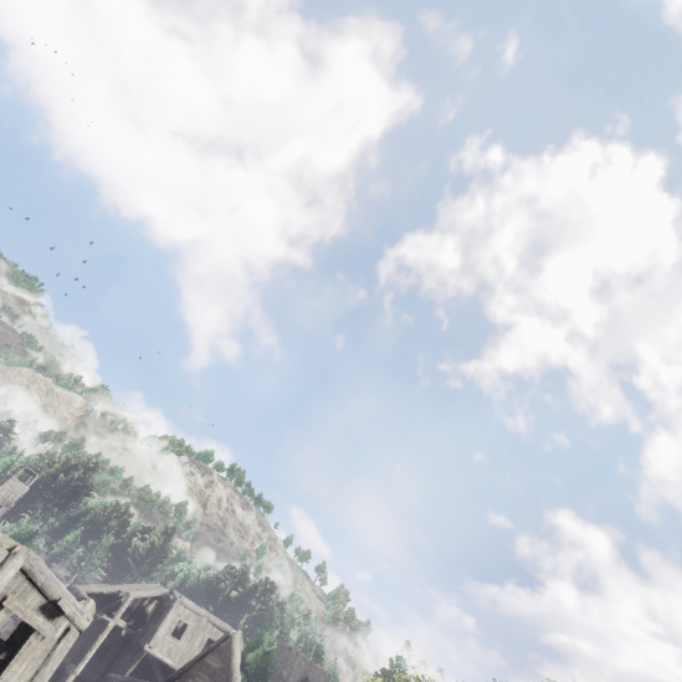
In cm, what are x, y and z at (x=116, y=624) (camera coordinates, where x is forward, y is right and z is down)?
(2468, -1442, 1821)

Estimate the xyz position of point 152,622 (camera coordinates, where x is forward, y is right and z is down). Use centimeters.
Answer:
(2552, -1251, 1872)

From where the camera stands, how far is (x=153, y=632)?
80.3 feet

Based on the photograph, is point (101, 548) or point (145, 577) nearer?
point (145, 577)

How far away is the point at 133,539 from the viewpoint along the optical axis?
60019 millimetres

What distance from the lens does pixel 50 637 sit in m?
9.32

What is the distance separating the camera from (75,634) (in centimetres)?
956

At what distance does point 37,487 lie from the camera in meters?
74.3

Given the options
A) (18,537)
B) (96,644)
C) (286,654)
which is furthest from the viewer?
(18,537)

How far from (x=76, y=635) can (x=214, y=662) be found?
10014 mm

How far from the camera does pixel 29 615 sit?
30.1 feet

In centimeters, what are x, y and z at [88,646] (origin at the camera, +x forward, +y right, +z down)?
(2539, -1667, 2026)

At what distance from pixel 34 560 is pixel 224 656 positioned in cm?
1106

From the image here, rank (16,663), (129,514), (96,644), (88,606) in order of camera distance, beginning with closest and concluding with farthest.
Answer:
(16,663) < (88,606) < (96,644) < (129,514)

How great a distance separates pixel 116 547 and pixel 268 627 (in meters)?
44.1

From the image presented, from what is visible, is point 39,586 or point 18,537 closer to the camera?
point 39,586

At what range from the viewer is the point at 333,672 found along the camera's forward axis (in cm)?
7688

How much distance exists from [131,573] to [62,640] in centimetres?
6445

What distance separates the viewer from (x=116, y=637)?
26393mm

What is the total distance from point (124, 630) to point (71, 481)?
2295 inches

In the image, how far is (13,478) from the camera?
6330cm

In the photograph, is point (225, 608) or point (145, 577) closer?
point (145, 577)

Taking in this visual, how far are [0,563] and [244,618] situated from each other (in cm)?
8068
